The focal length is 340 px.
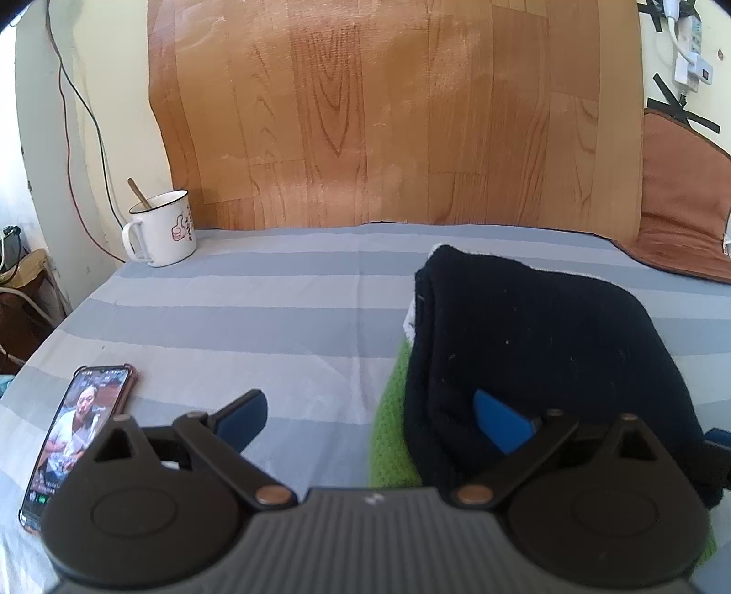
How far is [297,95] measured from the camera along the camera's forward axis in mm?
408

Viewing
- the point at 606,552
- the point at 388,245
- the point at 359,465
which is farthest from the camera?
the point at 388,245

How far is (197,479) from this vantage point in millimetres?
59

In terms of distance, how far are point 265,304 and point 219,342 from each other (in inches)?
2.55

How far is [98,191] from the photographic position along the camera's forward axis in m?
0.47

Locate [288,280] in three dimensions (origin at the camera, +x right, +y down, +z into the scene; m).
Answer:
(-0.091, -0.036, 0.365)

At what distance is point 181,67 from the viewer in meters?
0.36

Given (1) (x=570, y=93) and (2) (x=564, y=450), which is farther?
(1) (x=570, y=93)

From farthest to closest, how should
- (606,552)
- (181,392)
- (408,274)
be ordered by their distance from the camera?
(408,274) > (181,392) > (606,552)

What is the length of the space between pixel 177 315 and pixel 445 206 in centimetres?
39.9

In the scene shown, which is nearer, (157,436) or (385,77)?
(157,436)

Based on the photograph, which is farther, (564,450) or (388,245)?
(388,245)

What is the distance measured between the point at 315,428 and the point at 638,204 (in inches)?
23.28

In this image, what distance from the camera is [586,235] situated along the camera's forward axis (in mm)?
470

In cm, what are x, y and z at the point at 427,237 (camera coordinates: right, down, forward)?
(7.5, -10.4, 45.3)

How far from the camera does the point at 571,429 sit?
80mm

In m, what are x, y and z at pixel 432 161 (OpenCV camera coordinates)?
(0.088, -0.224, 0.462)

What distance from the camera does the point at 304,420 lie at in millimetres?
216

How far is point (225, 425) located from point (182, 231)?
0.41 metres

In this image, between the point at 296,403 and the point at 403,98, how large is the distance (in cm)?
41.6

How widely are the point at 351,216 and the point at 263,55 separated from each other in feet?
0.94

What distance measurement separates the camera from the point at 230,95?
0.40 meters

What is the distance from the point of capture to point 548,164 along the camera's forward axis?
0.44 metres
